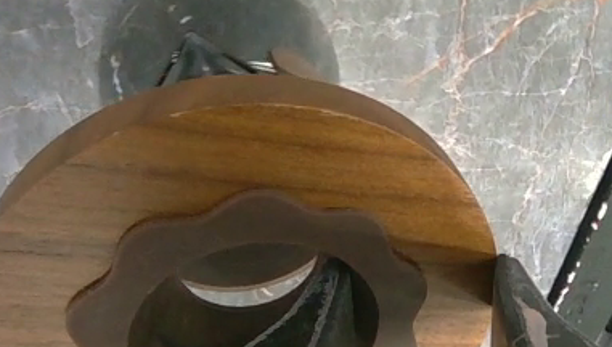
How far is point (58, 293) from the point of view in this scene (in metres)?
0.129

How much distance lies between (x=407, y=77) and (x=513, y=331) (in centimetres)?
21.6

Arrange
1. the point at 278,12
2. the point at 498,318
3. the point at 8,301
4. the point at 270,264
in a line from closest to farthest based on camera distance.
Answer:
the point at 498,318 < the point at 8,301 < the point at 270,264 < the point at 278,12

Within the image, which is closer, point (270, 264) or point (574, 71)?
point (270, 264)

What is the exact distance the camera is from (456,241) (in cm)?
13.4

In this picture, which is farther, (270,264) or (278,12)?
(278,12)

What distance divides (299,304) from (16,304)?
0.169 ft

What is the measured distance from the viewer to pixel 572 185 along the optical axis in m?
0.337

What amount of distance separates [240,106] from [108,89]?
0.610 feet

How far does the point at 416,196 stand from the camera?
0.127m

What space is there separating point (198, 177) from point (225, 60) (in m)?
0.163

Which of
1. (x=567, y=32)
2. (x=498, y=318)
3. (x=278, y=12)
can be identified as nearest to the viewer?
(x=498, y=318)

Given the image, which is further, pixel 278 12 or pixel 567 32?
pixel 567 32

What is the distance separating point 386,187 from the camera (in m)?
0.125

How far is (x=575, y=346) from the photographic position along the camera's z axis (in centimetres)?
8.8

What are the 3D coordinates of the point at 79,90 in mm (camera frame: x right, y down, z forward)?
(-84, -32, 286)

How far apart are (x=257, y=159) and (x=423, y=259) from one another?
39 mm

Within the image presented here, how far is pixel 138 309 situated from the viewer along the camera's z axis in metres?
0.137

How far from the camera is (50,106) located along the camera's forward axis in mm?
287

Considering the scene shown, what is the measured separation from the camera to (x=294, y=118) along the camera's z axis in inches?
4.57

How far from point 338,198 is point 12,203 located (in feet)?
0.172

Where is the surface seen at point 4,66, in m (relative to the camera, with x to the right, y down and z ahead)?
(-0.108, -0.039, 0.279)

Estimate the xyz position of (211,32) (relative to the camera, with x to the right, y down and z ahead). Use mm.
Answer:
(-35, -55, 283)
